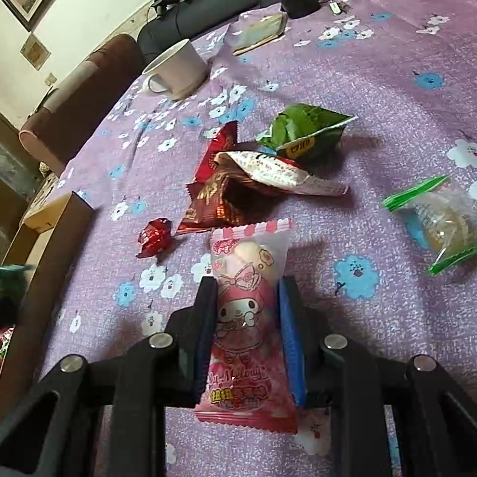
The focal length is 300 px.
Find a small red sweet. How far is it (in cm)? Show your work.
Pixel: (155, 236)
Edge pixels: (155, 218), (155, 257)
Apparent span = 257 - 218 = 39 px
Actual span ≈ 2.9 cm
Distance from the camera = focal length × actual span / apparent span = 300 × 2.9 / 39 = 22.3 cm
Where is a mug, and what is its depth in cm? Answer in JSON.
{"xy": [179, 70], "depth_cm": 36.7}
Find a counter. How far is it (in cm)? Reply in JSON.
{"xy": [442, 111], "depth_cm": 14.7}
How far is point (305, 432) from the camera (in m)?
0.094
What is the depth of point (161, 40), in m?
1.402
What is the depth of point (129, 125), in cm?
47.2
